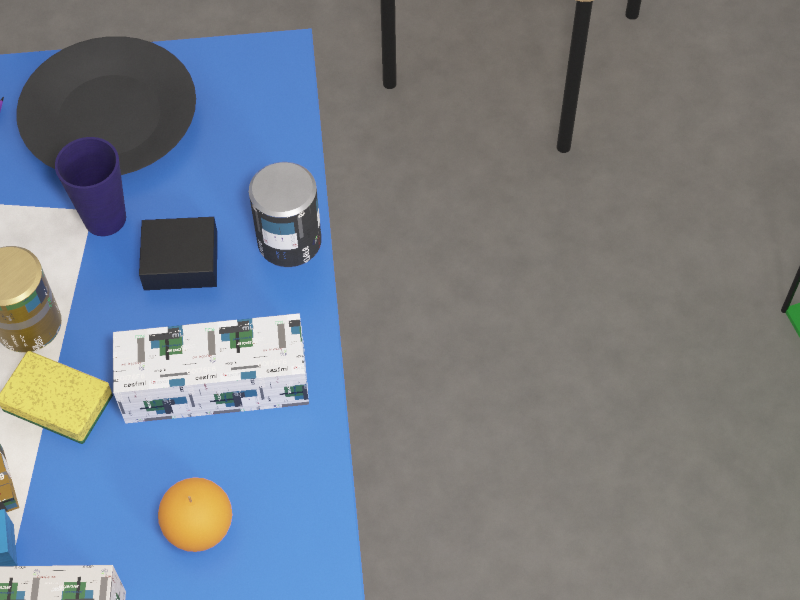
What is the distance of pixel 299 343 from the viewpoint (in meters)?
1.532

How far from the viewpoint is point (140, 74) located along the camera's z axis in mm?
1806

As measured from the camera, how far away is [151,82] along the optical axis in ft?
5.905

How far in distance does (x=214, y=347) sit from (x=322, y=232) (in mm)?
231

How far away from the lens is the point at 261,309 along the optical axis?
64.53 inches

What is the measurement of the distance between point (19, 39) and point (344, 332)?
38.77 inches

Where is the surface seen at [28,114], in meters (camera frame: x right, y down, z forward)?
(-0.448, -0.224, 1.761)

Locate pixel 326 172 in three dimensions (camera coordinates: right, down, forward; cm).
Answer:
(-14.4, -24.9, 285.5)

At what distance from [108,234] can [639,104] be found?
4.998ft

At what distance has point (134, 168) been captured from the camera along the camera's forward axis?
171.3 centimetres

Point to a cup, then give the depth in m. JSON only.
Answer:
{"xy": [89, 170], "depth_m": 1.664}

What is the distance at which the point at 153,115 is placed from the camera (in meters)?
1.776

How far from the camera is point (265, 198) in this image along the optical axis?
1.583 metres

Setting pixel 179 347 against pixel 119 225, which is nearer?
pixel 179 347

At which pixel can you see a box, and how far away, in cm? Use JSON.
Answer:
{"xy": [209, 368], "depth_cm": 151.8}

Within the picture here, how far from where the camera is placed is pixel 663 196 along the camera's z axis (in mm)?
2819

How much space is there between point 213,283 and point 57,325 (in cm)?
17.8

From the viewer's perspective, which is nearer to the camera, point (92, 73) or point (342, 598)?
point (342, 598)

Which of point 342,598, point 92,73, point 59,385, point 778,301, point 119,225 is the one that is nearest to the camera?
point 342,598
